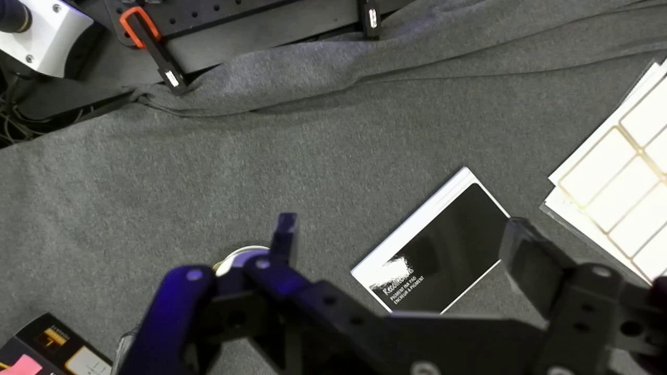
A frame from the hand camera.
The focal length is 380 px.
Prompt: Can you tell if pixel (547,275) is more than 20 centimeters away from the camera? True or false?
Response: False.

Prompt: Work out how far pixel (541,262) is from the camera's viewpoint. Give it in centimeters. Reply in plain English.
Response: Around 13.3 centimeters.

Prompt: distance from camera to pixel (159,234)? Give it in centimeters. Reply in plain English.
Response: Around 46.7 centimeters.

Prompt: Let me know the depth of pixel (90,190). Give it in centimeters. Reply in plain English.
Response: Roughly 45.4 centimeters from the viewpoint.

